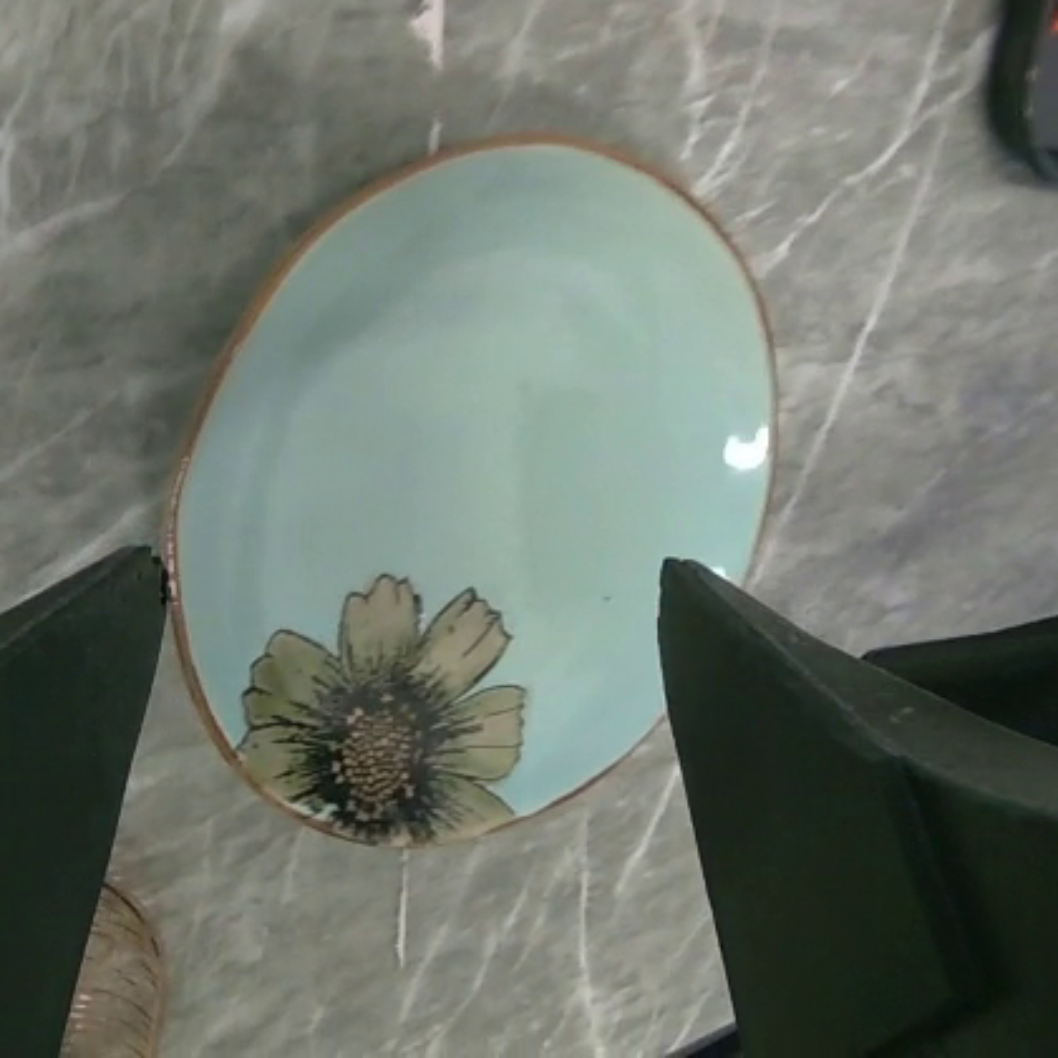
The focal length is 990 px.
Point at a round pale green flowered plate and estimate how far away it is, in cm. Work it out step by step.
Location: (489, 401)
Opposite edges: (283, 805), (652, 175)
Span in the image = √((652 − 283)² + (805 − 175)²) = 730 px
True span ≈ 19.1 cm
Distance from the camera = focal length × true span ÷ span in the image = 990 × 19.1 ÷ 730 = 25.9 cm
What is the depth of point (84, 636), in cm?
11.7
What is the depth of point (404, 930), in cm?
34.5
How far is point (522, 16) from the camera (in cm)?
27.3
